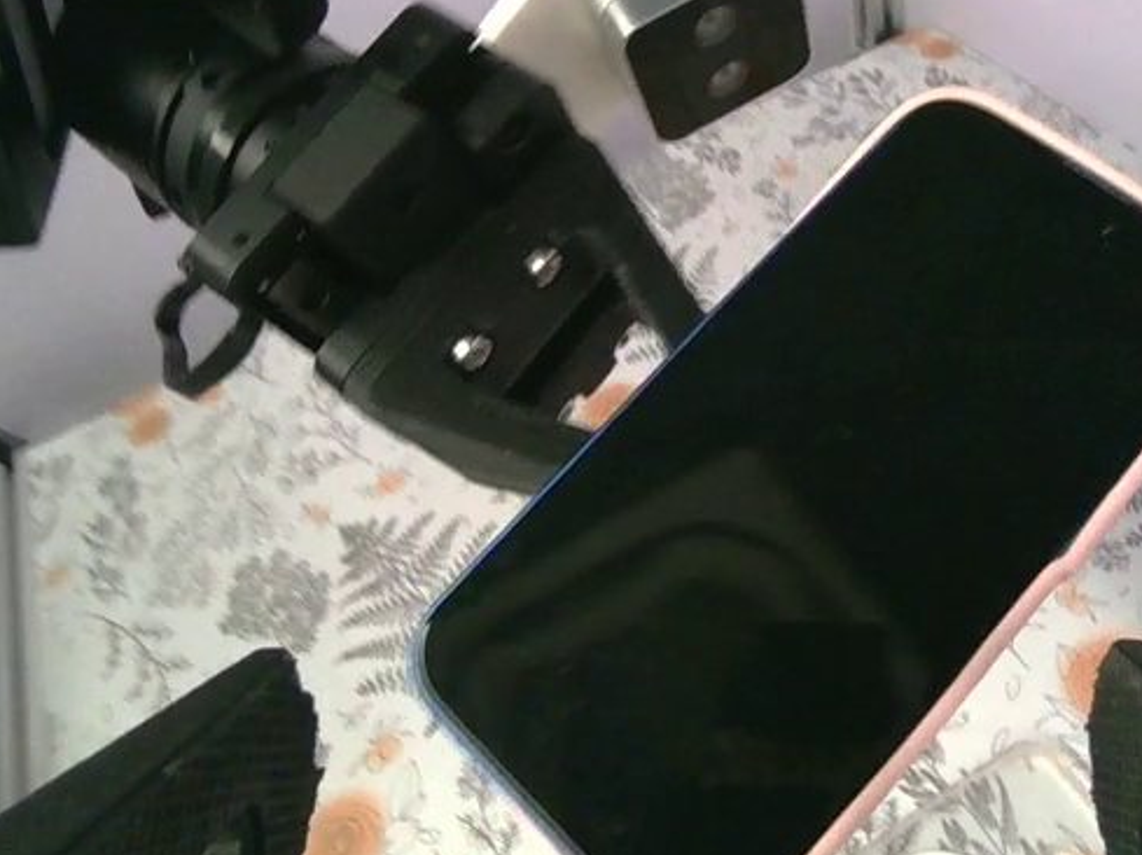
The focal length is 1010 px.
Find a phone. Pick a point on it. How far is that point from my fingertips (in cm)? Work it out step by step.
Where the fingertips would meet: at (708, 711), depth ≈ 9.5 cm
Phone: at (729, 620), depth ≈ 16.1 cm
Ahead = object depth - fingertip depth = 16.1 - 9.5 = 6.6 cm
Right of the fingertips ≈ 0.5 cm
Down from the fingertips ≈ 0.9 cm
Straight-line distance = √(ahead² + right² + down²) = √(6.6² + 0.5² + 0.9²) = 6.7 cm
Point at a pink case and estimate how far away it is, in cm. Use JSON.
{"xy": [977, 99], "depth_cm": 18.9}
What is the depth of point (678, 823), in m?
0.15
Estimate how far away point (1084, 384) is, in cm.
16.9
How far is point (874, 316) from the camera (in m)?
0.18
